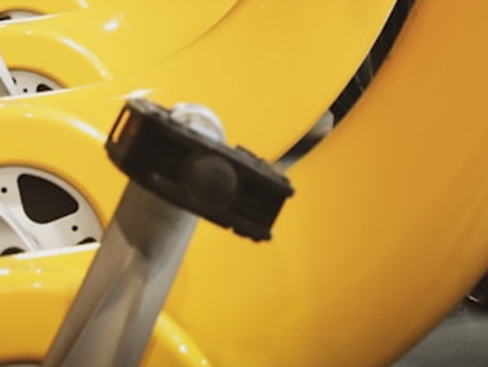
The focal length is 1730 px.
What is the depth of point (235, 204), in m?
0.884
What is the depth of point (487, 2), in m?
1.111
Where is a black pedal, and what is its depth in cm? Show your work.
Location: (196, 170)
Endpoints: (114, 125), (278, 213)
Size in pixels = sqrt((278 - 114)^2 + (213 - 125)^2) = 186 px
Real size: about 9.5 cm
Distance from the camera = focal length * real size / size in pixels = 1730 * 9.5 / 186 = 88.4 cm
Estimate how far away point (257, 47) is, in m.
1.395
